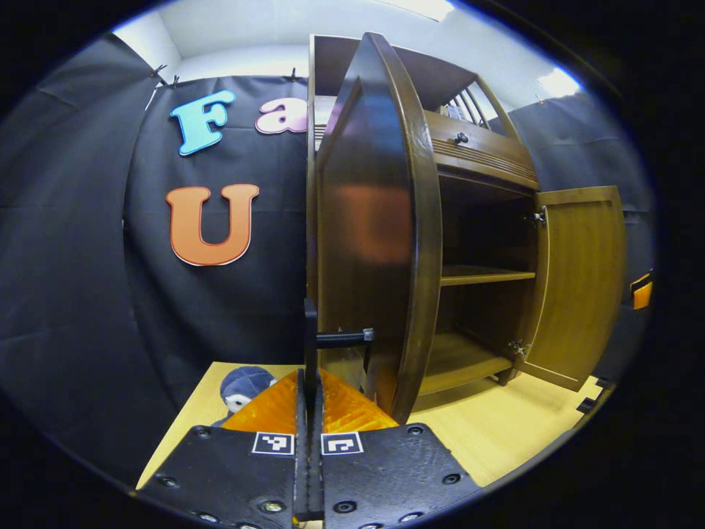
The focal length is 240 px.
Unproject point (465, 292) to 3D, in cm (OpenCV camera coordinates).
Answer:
(41.0, 11.0, 76.7)

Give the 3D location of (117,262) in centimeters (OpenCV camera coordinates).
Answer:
(-65.2, -1.0, 41.0)

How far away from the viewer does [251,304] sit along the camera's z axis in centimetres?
66.3

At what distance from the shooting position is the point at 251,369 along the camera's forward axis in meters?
0.290

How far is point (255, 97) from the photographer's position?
633 millimetres

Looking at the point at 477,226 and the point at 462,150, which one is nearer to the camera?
the point at 462,150

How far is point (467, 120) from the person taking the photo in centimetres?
56.8

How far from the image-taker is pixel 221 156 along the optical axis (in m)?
0.618

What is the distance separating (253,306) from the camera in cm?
66.5

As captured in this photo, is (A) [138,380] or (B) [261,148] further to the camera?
(B) [261,148]

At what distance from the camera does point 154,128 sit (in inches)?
18.84

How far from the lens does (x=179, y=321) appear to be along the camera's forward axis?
0.585 metres

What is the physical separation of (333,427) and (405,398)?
0.077 meters

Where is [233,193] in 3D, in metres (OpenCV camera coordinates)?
(-0.364, -0.257, 0.634)

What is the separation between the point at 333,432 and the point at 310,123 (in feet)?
1.322

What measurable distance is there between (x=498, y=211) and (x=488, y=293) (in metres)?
0.281

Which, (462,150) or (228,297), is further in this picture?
(228,297)

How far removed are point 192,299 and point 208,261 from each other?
5.82 inches

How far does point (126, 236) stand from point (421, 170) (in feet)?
2.726

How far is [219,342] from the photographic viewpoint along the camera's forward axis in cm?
63.2

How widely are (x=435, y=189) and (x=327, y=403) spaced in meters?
0.141
